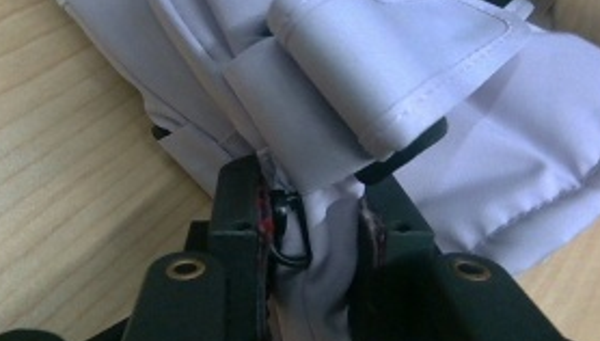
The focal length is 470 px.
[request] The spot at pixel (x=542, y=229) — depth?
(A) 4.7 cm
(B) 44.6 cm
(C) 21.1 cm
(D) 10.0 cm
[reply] (D) 10.0 cm
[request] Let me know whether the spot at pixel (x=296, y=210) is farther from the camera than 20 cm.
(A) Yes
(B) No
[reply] (B) No
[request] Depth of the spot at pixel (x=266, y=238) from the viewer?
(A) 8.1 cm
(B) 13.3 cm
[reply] (A) 8.1 cm
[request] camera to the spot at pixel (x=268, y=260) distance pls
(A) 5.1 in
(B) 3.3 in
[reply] (B) 3.3 in
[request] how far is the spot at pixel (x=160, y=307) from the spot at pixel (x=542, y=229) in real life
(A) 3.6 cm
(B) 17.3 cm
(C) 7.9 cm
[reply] (C) 7.9 cm
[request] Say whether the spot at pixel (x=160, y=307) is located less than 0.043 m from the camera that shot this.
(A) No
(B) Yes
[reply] (A) No
